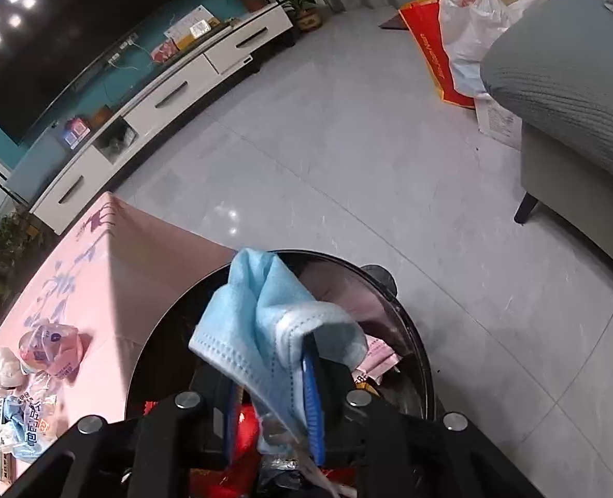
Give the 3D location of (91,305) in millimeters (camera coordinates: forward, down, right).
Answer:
(315, 67, -255)

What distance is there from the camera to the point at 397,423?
0.07m

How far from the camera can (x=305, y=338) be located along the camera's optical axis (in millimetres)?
98

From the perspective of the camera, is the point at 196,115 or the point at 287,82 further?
the point at 196,115

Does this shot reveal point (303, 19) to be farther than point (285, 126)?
Yes

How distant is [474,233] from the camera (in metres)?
0.61

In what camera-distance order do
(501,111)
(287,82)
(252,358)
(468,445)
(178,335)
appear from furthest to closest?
(287,82)
(501,111)
(178,335)
(252,358)
(468,445)

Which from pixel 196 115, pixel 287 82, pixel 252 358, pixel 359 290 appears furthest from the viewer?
pixel 196 115

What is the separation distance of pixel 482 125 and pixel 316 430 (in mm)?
879

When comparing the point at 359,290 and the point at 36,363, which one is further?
the point at 36,363

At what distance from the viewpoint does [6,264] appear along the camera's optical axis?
57.25 inches

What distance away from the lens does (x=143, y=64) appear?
157.1cm

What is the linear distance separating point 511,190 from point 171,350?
2.400 feet

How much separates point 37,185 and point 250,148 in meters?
1.44

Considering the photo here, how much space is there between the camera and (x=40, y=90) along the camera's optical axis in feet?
4.11

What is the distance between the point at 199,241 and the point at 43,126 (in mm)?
1787

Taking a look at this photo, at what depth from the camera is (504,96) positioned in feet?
1.09

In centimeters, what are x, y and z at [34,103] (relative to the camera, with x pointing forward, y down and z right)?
(126.8, -93.0, -164.1)

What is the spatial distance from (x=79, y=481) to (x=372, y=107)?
1.15 metres

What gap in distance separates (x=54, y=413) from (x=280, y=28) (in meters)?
2.13

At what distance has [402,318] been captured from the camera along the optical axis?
0.503 ft

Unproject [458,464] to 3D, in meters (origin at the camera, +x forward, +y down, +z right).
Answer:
(0.052, 0.046, 0.035)

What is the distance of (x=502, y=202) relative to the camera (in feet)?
2.01
